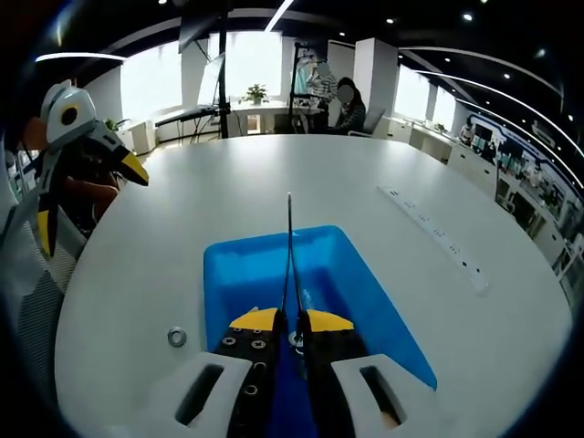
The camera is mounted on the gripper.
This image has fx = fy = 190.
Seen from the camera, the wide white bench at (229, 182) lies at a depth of 34.8 centimetres.
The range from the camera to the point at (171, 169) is 40.6 centimetres.
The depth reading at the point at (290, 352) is 12.8 centimetres.
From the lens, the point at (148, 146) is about 286.2 centimetres away.
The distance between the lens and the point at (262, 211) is 27.8 centimetres.
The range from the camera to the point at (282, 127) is 252.4 centimetres.
